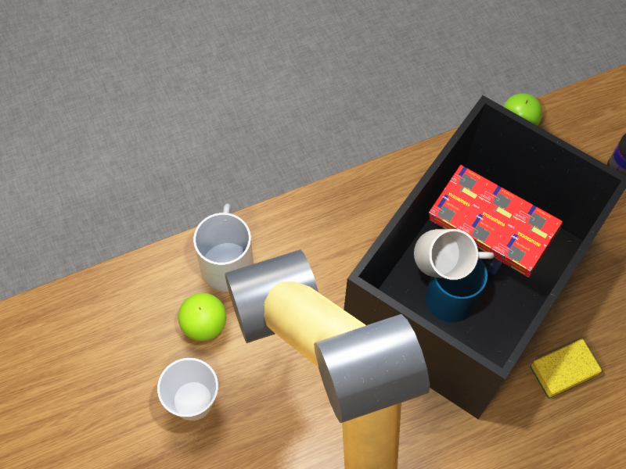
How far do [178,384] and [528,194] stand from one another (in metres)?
0.66

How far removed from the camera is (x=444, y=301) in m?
1.51

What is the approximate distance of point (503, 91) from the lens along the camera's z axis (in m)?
2.77

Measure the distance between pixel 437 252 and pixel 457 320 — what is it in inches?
5.57

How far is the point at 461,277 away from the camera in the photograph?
4.631ft

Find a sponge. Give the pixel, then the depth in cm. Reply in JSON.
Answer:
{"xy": [565, 368], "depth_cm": 151.5}

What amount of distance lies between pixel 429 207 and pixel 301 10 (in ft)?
4.78

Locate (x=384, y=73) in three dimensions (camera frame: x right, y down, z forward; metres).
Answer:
(0.208, -0.467, 2.789)

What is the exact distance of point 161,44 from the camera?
2.82m

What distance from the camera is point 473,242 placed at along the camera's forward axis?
4.641ft

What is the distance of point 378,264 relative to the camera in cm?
146.4

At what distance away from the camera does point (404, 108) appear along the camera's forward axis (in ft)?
8.99

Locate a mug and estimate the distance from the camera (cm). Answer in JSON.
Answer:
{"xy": [222, 247], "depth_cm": 162.6}

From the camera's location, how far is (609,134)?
1.73 metres

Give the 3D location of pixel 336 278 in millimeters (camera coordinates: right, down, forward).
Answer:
(40, 74, 1609)

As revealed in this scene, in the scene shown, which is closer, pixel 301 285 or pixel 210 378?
pixel 301 285

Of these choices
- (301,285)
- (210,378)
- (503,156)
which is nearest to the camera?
(301,285)

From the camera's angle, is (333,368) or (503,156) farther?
(503,156)

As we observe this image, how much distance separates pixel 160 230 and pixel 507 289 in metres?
1.22
